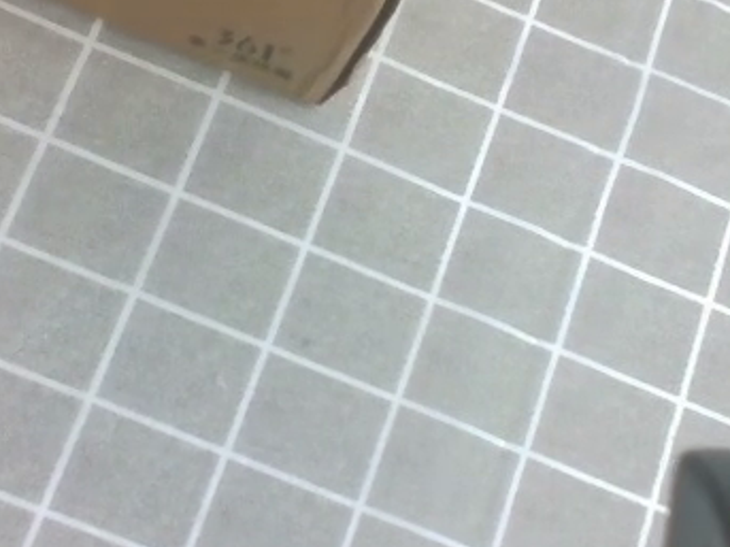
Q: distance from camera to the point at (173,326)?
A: Approximately 16.8 inches.
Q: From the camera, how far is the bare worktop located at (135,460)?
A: Approximately 16.2 inches.
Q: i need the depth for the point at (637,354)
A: Approximately 18.4 inches.
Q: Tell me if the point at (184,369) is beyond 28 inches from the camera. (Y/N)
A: N.
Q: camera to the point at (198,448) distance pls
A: Approximately 16.4 inches.
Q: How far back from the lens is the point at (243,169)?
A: Approximately 17.6 inches.
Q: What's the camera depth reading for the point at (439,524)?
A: Approximately 17.0 inches.
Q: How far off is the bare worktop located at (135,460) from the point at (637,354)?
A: Approximately 7.2 inches.
